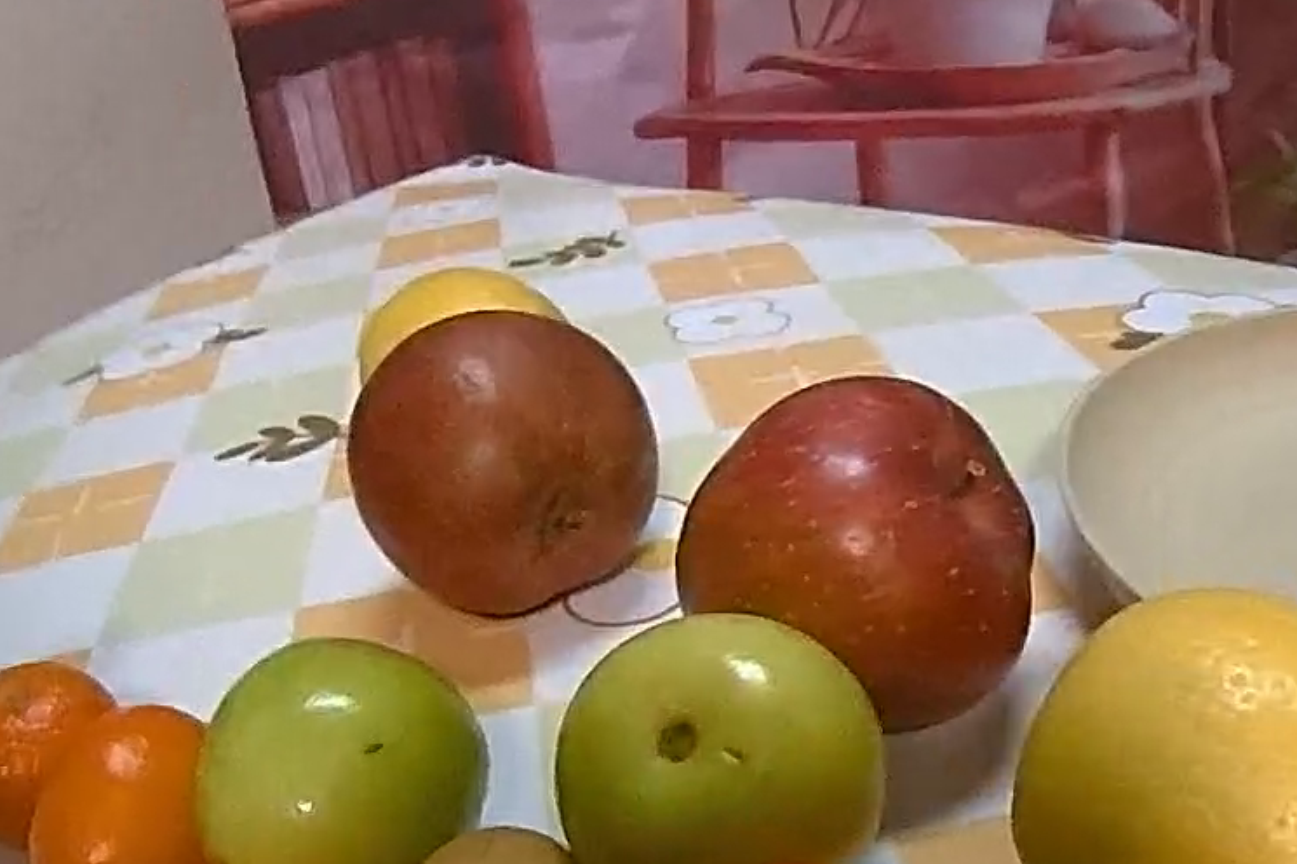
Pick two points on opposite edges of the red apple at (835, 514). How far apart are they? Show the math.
Physical span ~ 5.8 cm
Endpoints: (728, 451), (1026, 629)
Apparent span = sqrt((1026 - 728)**2 + (629 - 451)**2) = 347 px
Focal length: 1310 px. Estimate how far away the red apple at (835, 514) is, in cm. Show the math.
Depth = focal length * physical span / apparent span = 1310 * 5.8 / 347 = 21.9 cm
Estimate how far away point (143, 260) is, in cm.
116.6
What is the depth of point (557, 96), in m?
0.867
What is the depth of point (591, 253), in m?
0.507
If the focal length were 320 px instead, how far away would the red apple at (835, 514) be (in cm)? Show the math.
Depth = focal length * physical span / apparent span = 320 * 5.8 / 347 = 5.3 cm
